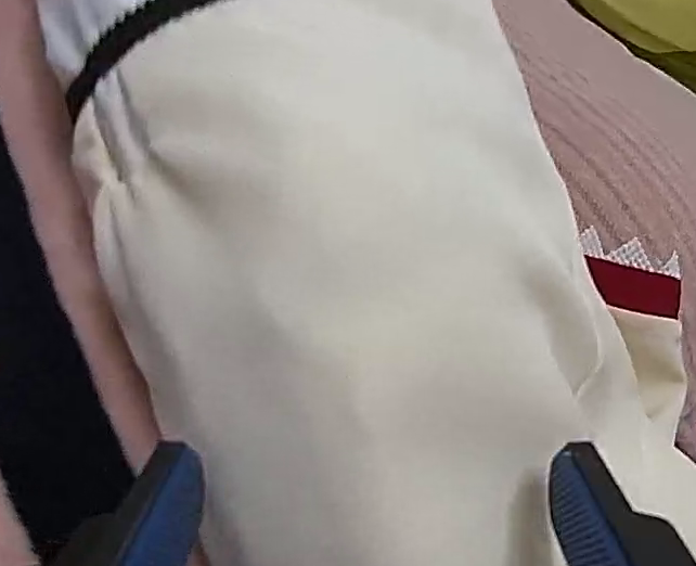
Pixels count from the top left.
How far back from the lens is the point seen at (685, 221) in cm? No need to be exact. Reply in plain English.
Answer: 31 cm or so.
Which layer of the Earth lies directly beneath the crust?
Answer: The mantle lies directly beneath the Earth's crust.
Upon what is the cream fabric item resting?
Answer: A pink textured fabric surface
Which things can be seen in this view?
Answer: A cream fabric item with black and dark red trim, pink textured fabric, a yellow-green item, a black area on the left, and two blue and black gripper fingers are in view.
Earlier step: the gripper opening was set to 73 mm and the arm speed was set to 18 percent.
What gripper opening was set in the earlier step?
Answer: 73 mm
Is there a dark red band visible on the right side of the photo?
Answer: Yes, there is.
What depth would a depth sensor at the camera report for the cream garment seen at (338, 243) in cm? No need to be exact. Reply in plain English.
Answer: Approximately 13 cm.
